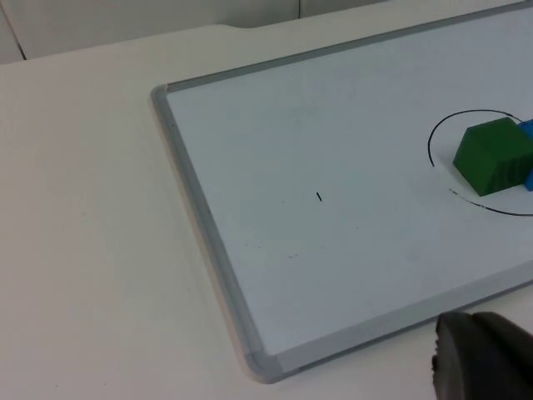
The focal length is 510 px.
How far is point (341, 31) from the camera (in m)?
0.717
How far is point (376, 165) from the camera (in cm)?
53.4
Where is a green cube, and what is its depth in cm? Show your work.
Pixel: (493, 156)
Endpoints: (484, 124), (504, 188)
Apparent size = sqrt((504 - 484)^2 + (188 - 124)^2) = 67 px
Real size ≈ 6.5 cm
Distance = focal length * real size / apparent size = 510 * 6.5 / 67 = 49.5 cm
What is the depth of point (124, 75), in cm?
65.2
